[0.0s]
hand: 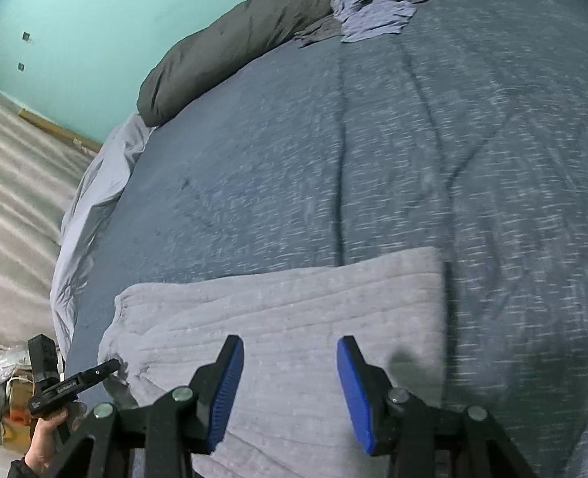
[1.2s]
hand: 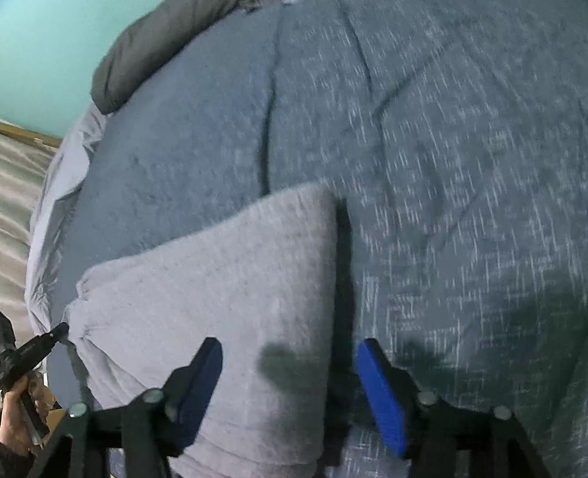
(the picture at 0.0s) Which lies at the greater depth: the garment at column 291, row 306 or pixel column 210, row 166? pixel column 210, row 166
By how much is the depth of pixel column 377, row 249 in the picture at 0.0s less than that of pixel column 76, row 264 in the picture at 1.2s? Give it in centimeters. 37.3
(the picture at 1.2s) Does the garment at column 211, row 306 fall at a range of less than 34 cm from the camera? yep
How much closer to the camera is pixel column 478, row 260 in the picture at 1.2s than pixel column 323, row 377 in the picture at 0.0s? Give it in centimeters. 6.1
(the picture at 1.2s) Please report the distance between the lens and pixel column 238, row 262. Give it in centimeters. 19.0
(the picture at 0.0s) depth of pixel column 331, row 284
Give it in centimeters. 20.2
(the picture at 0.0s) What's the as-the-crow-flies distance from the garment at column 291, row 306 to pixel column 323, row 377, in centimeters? 6.4
